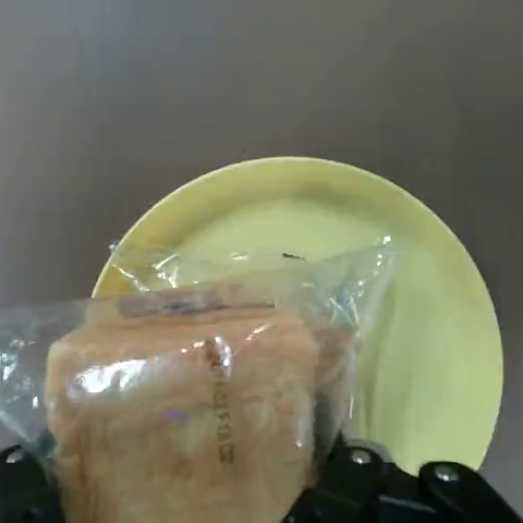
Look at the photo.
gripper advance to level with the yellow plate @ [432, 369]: 4.2 cm
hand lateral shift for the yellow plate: right: 10.4 cm
